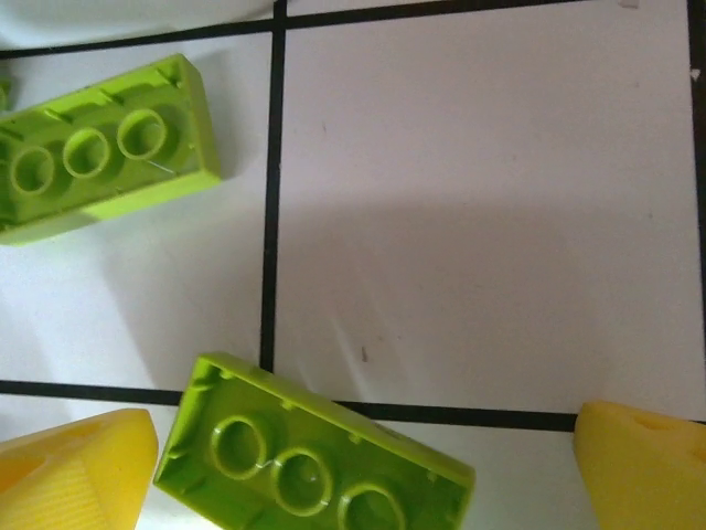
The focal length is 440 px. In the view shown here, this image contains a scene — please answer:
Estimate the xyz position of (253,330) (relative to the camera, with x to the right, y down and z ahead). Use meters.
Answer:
(-0.025, 0.015, 0.110)

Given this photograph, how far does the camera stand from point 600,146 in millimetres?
99

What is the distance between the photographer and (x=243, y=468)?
97 mm

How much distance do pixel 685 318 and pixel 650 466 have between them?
38 millimetres

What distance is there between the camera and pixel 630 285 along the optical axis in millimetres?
95

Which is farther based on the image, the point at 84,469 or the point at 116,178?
the point at 116,178

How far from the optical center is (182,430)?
9.9cm

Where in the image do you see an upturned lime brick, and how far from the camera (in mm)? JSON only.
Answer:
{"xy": [314, 458], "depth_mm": 90}

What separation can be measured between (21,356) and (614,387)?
0.504 feet

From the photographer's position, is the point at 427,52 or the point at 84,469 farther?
the point at 427,52

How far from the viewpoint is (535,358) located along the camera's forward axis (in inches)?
3.83

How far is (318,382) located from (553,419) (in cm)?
5.4

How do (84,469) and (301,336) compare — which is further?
(301,336)

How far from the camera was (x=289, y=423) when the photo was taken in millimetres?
98

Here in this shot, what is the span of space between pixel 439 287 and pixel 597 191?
0.136 feet

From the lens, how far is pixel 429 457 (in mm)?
91

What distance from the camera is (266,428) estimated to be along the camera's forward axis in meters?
0.095

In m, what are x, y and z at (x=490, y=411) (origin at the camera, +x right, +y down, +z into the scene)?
(0.031, 0.032, 0.098)
